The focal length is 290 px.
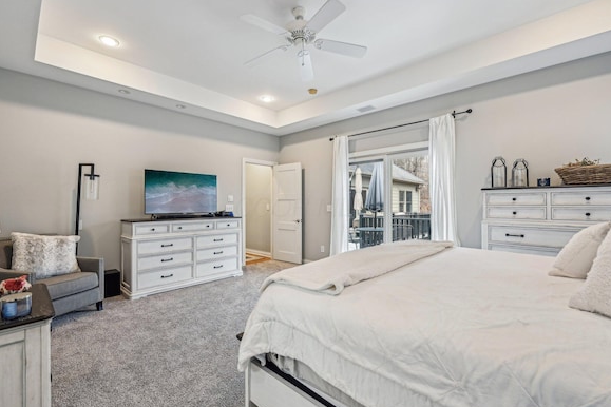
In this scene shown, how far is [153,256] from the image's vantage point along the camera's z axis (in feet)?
12.6

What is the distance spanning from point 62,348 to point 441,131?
15.6 ft

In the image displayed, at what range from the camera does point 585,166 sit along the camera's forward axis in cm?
277

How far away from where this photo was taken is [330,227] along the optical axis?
5377 mm

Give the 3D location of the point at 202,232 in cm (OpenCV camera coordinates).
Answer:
(-156, 44, 436)

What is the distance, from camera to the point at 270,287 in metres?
1.52

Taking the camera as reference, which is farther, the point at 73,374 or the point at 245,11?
the point at 245,11

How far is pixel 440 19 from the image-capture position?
293 centimetres

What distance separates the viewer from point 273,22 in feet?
9.93

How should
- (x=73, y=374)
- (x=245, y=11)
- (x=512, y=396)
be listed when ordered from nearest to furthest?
(x=512, y=396) → (x=73, y=374) → (x=245, y=11)

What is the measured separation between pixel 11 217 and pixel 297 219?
407cm

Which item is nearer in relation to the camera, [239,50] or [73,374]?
[73,374]

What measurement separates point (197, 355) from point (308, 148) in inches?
169

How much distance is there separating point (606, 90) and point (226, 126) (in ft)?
16.8

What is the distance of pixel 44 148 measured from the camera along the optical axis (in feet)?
11.7

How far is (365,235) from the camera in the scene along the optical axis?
17.2ft

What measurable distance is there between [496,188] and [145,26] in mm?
4097

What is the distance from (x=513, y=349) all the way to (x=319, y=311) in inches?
26.2

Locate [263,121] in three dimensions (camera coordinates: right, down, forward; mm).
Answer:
(-788, -1515, 5418)

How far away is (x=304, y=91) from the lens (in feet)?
15.4

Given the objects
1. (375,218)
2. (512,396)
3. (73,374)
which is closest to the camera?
(512,396)

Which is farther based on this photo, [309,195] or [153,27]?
[309,195]

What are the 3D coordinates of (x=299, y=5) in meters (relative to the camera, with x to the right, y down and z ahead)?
(-0.06, -1.84, 2.74)
